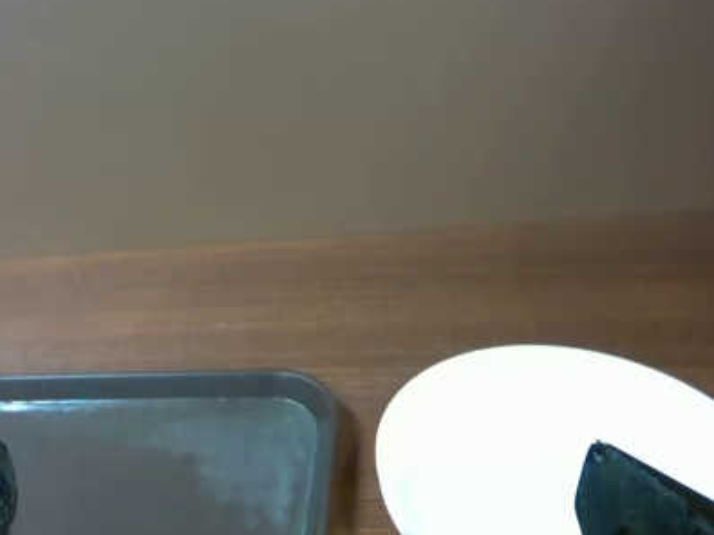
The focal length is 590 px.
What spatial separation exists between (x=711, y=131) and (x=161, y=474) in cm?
55.9

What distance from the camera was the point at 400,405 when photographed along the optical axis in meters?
0.336

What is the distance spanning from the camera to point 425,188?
60.8 cm

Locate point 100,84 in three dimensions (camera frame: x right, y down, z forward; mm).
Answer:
(-263, -188, 571)

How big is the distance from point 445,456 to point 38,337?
37.1 centimetres

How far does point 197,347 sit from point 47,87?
1.111 ft

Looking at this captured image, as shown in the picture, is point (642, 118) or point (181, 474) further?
point (642, 118)

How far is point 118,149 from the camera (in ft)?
1.971

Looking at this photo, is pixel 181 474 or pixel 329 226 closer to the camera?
pixel 181 474

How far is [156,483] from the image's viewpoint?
13.08 inches

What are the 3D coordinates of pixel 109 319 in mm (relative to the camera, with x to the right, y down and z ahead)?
(-225, 47, 512)

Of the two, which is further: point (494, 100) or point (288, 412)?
point (494, 100)

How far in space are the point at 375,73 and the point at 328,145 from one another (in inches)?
3.31

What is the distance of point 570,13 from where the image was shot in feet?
1.739

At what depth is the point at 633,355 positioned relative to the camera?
1.345ft

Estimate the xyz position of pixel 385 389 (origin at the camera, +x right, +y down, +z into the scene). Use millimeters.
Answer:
(18, 81, 396)

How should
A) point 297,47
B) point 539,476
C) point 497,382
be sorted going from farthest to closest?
point 297,47, point 497,382, point 539,476

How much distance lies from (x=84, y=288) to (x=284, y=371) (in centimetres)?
29.1

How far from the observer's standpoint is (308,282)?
0.539 meters

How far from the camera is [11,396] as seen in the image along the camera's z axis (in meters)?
0.408

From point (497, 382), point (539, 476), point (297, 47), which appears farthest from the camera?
point (297, 47)

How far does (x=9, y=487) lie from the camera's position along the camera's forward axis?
0.294ft

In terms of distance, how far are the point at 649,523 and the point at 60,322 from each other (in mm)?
532
